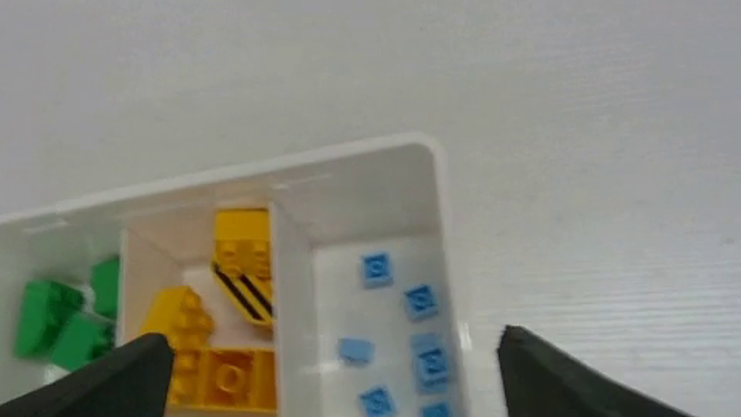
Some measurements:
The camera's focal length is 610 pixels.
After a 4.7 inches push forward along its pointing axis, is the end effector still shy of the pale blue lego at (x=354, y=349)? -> no
